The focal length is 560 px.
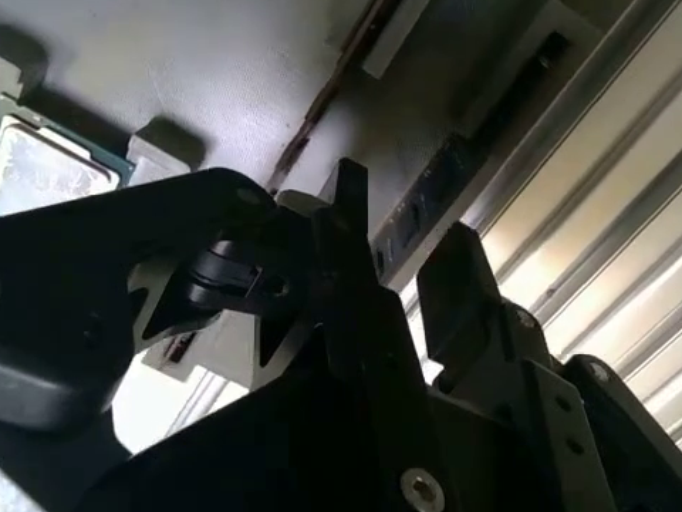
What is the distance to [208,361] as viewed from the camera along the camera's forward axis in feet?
0.637

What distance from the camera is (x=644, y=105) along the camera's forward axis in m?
0.150

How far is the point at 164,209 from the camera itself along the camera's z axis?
0.314ft

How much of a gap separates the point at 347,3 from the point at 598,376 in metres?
0.098

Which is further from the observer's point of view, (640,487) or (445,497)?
(640,487)

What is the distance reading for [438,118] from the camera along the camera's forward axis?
0.148 meters

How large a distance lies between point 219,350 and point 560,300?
11.5 centimetres

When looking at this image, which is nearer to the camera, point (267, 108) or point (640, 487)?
point (640, 487)

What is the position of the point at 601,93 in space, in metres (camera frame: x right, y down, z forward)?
(0.072, -0.045, 0.150)

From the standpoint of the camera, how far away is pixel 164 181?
10.1cm

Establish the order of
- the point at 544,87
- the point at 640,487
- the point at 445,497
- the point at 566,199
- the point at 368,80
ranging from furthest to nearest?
1. the point at 566,199
2. the point at 368,80
3. the point at 544,87
4. the point at 640,487
5. the point at 445,497

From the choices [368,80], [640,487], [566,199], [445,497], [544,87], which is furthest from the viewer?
[566,199]

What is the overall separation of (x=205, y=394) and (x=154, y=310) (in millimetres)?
131

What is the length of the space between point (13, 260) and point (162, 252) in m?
0.020

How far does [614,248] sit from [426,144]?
73 mm

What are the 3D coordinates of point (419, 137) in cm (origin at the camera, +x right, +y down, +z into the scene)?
(2.1, -3.2, 15.0)

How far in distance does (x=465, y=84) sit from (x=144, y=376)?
155 millimetres

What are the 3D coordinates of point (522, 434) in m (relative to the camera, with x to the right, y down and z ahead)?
(0.027, 0.027, 0.083)

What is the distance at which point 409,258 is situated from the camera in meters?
0.153

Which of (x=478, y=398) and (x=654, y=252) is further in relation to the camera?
(x=654, y=252)

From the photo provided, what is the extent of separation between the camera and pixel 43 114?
15.2 cm

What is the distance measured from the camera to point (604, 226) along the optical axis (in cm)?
16.9

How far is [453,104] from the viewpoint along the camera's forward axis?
0.146 meters
